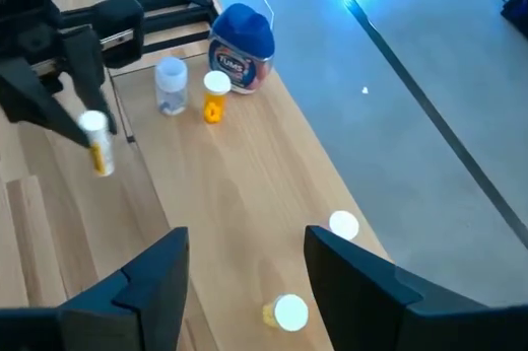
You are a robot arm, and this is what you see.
If this photo were printed and then turned round through a full circle, which side would the white bottle at 93,121 be on, left or right?
Answer:
left
If the arm swaps the places of the white bottle at 93,121 and the pale translucent cap at 291,309, which way does the white bottle at 93,121 travel in the image, right or left?
Answer:
right
Plotting raw top-origin pixel (x, y) centers on a standard y-up chart, which point sits nearer the chart's top, the white bottle at 93,121 or the blue-topped bottle at 242,41?
Answer:
the white bottle
If a scanner read this picture from top to bottom, which of the blue-topped bottle at 242,41 or the pale translucent cap at 291,309 would get scanned last?
Answer:
the pale translucent cap
